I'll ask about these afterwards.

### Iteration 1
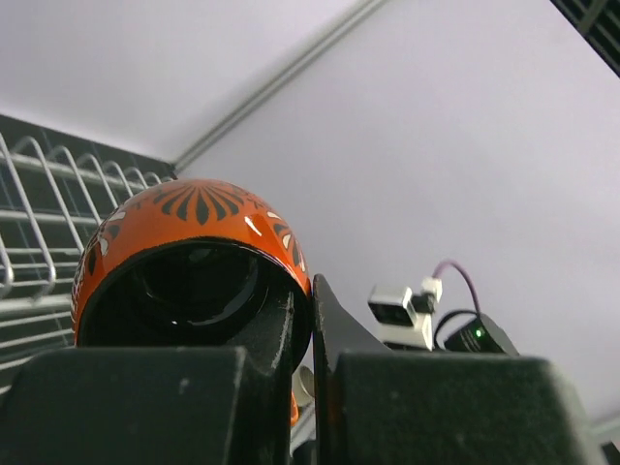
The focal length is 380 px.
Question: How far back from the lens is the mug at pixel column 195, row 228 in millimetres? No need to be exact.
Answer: Approximately 110 millimetres.

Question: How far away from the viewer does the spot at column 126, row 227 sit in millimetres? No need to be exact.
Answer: 115 millimetres, roughly.

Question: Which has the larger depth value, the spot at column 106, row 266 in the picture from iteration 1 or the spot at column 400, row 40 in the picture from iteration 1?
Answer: I'd go with the spot at column 400, row 40 in the picture from iteration 1.

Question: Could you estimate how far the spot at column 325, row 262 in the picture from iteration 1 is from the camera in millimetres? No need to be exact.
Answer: Looks like 914 millimetres.


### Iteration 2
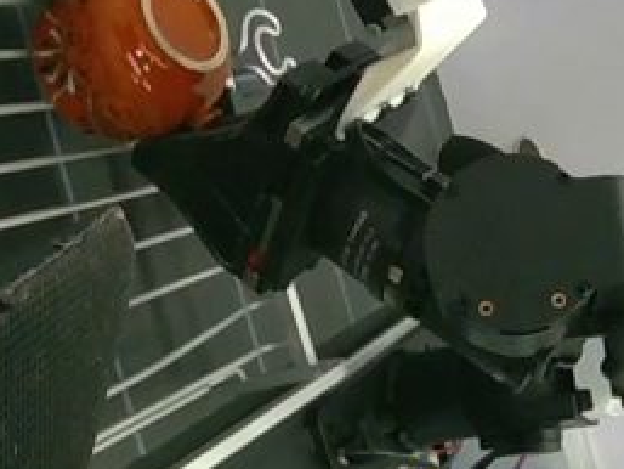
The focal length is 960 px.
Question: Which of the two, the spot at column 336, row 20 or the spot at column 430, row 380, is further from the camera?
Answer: The spot at column 336, row 20 sits farther back.

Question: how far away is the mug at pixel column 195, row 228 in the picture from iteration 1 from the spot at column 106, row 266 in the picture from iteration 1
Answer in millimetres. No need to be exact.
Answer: Approximately 28 millimetres.

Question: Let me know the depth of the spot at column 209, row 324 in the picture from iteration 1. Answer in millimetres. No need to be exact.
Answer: About 155 millimetres.

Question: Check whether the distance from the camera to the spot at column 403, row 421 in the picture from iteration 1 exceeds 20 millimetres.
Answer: Yep

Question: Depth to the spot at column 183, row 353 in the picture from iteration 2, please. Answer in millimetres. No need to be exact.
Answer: Estimated at 526 millimetres.

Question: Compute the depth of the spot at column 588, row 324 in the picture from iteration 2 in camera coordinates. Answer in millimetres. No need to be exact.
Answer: About 316 millimetres.

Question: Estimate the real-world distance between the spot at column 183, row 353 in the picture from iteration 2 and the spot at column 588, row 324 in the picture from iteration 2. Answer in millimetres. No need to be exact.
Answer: roughly 264 millimetres

